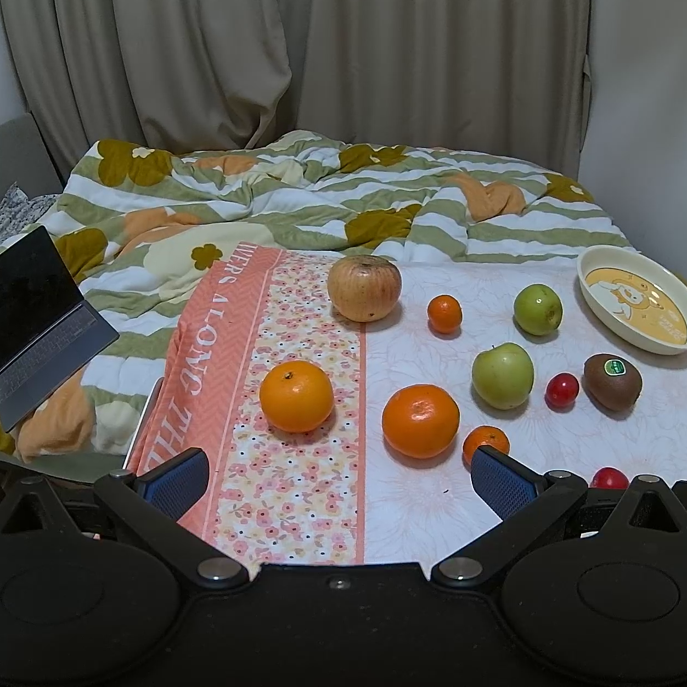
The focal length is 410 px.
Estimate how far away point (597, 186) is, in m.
1.170
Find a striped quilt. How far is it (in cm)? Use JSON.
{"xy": [140, 221], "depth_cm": 88.4}
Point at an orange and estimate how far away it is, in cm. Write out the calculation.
Pixel: (421, 417)
Opposite edges: (403, 454), (436, 387)
Apparent size = √((436 − 403)² + (454 − 387)²) = 75 px
Real size ≈ 5.5 cm
Distance from the camera = focal length × real size ÷ apparent size = 410 × 5.5 ÷ 75 = 30.1 cm
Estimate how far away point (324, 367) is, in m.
0.377
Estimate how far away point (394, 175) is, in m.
1.100
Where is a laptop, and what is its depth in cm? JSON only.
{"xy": [21, 315], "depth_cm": 67.6}
